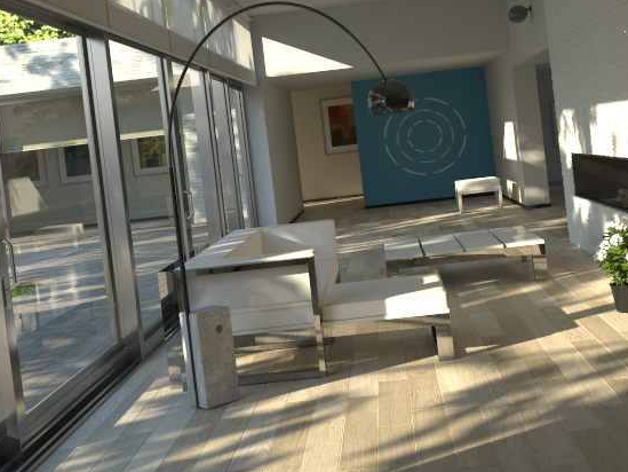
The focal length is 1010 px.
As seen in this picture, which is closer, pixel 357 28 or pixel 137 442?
pixel 137 442

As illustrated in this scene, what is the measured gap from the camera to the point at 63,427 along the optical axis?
5029 millimetres

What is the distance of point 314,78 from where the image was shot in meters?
15.2

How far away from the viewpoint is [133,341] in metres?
6.43

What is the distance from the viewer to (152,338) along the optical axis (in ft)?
22.2

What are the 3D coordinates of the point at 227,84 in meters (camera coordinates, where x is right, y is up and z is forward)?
(-1.02, 1.78, 11.85)

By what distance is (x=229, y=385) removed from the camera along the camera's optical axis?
5.15m

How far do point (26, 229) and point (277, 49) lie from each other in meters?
9.18

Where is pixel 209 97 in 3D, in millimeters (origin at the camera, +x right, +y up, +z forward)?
(-1031, 1366, 10003)

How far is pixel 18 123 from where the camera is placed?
502cm

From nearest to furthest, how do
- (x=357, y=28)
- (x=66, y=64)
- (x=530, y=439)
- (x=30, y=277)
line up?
(x=530, y=439) → (x=30, y=277) → (x=66, y=64) → (x=357, y=28)

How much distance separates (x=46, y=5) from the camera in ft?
16.6

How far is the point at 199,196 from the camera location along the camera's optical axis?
9.15m

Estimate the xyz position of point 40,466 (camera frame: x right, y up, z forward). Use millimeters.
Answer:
(-1169, -981, 4465)

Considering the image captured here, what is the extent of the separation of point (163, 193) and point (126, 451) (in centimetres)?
340

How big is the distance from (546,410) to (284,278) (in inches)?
66.9

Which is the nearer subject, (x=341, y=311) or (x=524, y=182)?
(x=341, y=311)

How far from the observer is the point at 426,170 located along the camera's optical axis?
678 inches

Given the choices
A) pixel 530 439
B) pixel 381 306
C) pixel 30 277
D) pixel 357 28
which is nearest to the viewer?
pixel 530 439

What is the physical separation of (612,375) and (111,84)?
3.46 meters

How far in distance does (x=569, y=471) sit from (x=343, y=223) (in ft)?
37.3

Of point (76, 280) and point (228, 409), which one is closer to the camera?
point (228, 409)

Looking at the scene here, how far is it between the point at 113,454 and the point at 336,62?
988 centimetres
